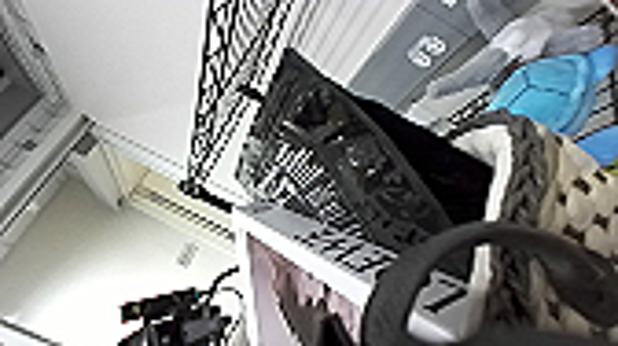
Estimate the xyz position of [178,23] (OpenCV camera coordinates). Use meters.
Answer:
(-0.314, -0.393, 0.827)

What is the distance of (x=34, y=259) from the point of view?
234.6 cm

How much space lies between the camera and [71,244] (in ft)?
7.988

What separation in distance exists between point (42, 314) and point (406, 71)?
2875 millimetres

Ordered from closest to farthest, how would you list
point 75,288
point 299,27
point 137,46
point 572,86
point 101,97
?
point 572,86, point 299,27, point 137,46, point 101,97, point 75,288

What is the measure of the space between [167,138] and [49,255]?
1.786m

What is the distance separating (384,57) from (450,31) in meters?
0.123

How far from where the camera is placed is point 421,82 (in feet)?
2.051

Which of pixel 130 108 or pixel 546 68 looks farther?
pixel 130 108

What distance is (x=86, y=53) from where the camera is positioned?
107.8 cm

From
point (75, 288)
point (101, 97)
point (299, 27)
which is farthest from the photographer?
point (75, 288)

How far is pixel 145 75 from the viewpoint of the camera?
1.065 metres

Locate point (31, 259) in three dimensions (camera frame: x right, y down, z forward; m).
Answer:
(-1.976, 0.615, 2.342)

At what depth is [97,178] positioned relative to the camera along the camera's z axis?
6.725 ft

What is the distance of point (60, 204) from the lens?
249.1 centimetres

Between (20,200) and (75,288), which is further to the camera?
(75,288)

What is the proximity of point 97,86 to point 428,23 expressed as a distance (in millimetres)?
1227

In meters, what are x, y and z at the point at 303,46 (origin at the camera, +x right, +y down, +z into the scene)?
(0.008, -0.287, 0.709)

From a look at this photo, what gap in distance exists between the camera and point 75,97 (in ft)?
4.569

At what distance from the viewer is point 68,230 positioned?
2455 millimetres

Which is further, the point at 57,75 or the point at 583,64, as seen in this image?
the point at 57,75

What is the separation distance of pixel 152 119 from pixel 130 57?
33.7 centimetres

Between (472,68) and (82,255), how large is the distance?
2.858 metres
